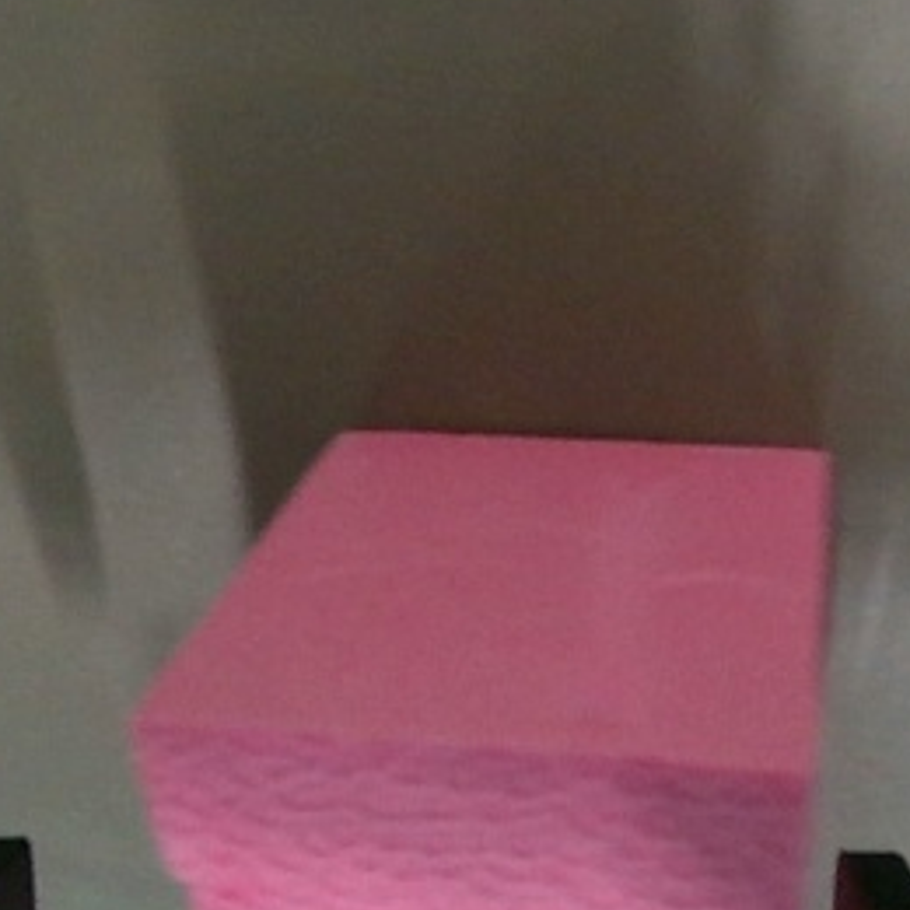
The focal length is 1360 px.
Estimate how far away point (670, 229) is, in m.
0.15
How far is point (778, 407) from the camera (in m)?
0.15
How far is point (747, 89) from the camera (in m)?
0.14
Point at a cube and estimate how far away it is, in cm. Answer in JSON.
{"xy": [505, 866], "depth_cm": 11.7}
